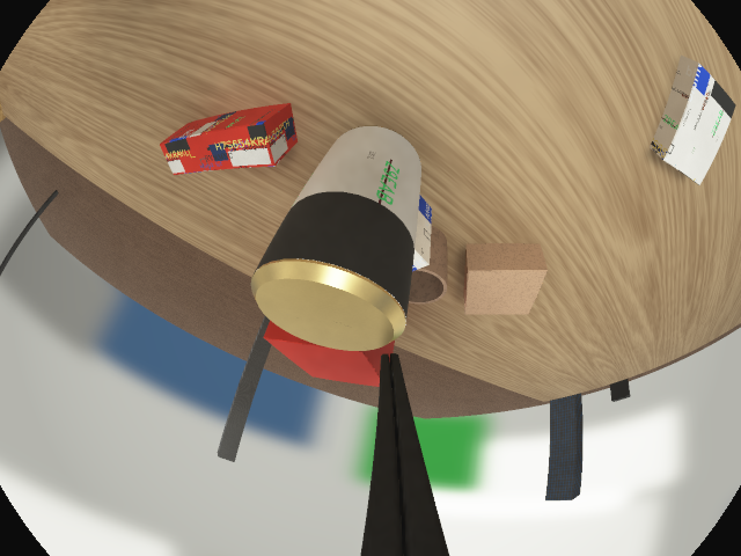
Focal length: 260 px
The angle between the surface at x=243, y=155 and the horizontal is 0°.
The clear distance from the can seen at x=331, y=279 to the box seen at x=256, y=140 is 2.5 centimetres.
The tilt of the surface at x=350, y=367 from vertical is 90°.
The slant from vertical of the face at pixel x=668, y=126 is 0°.
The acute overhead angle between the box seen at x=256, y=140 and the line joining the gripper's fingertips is 2°.
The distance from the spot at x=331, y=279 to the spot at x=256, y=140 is 10.9 centimetres.
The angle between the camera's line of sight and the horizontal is 36°.
